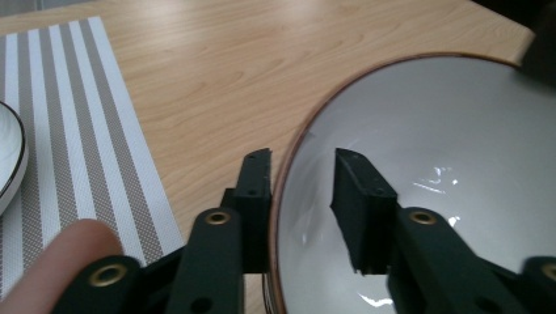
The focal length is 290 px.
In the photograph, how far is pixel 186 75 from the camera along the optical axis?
301 millimetres

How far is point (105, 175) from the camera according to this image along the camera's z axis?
8.72 inches

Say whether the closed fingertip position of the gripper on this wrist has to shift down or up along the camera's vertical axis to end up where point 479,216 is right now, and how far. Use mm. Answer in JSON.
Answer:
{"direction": "down", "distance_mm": 20}

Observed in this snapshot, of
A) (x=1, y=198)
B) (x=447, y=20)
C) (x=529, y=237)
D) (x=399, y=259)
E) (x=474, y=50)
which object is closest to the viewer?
(x=399, y=259)

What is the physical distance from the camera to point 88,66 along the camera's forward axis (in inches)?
12.08

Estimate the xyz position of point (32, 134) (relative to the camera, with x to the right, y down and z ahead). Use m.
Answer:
(-0.214, -0.020, 0.246)

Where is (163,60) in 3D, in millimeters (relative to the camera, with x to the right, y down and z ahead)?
(-128, -108, 316)

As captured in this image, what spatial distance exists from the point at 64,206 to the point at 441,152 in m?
0.244

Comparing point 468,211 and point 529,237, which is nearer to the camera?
point 529,237

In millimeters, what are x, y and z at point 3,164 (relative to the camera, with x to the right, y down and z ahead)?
(-208, 5, 214)

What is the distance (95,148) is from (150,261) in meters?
0.117

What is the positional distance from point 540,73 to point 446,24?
373 millimetres

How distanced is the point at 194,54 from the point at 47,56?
16.2 cm

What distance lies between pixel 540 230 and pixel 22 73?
42.9cm

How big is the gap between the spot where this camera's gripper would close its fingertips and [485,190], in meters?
0.084

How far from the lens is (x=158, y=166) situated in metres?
0.228

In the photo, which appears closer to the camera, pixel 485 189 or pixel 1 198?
pixel 485 189

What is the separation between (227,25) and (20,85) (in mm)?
232

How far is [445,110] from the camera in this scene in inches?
4.36

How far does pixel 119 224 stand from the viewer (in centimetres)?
19.8

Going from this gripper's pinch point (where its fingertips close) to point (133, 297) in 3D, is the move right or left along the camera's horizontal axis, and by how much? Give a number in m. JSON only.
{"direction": "left", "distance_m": 0.037}

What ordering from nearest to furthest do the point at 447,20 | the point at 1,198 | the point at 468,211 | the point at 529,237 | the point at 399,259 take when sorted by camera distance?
the point at 399,259
the point at 529,237
the point at 468,211
the point at 1,198
the point at 447,20

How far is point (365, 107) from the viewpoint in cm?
10.5

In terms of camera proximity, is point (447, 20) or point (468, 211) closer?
point (468, 211)

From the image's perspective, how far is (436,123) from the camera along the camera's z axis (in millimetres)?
117

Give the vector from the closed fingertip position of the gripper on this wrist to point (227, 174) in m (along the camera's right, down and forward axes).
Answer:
(-0.050, 0.006, 0.112)

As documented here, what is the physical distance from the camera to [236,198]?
75 millimetres
